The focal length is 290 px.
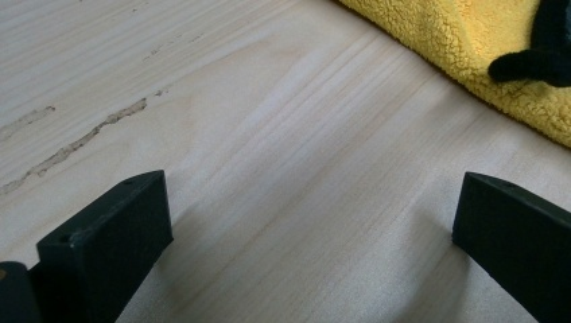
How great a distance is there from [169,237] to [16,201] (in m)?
0.061

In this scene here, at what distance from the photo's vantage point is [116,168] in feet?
0.361

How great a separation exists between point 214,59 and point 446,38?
0.103 m

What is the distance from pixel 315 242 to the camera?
9.8 cm

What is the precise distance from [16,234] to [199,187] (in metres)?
0.063

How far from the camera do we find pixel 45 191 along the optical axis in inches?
4.17

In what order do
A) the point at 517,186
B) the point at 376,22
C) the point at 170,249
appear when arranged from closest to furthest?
the point at 517,186 < the point at 170,249 < the point at 376,22

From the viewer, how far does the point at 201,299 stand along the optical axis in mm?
90

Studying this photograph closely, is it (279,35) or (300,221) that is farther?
(279,35)

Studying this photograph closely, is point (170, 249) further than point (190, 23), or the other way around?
point (190, 23)

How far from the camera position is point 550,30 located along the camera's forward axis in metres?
0.126

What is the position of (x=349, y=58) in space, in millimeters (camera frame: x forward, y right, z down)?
(135, 30, -48)

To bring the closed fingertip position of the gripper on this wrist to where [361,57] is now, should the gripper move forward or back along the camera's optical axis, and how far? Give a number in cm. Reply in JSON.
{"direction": "forward", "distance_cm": 2.2}

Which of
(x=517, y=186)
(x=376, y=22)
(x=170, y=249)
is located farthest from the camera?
(x=376, y=22)

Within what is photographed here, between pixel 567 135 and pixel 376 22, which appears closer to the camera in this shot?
pixel 567 135

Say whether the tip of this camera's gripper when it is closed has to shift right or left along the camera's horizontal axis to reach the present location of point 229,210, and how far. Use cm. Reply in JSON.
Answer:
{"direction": "left", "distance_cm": 2.9}

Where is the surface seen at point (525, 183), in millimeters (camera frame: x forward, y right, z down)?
(107, 89, 8)

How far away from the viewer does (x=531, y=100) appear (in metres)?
0.113

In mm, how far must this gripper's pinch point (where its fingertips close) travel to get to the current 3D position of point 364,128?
31

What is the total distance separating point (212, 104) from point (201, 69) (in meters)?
0.021

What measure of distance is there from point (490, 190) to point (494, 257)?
1.7 centimetres

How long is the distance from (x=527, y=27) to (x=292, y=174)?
12.9 centimetres

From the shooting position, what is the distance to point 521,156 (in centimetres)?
11.2

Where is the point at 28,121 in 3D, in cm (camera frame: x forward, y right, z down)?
(12.0, -10.6, -1.7)

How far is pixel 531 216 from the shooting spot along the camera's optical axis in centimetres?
6.3

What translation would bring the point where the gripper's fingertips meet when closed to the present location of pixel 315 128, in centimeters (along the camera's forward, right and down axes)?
(0.4, 0.3, -2.1)

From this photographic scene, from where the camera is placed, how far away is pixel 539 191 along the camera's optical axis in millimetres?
106
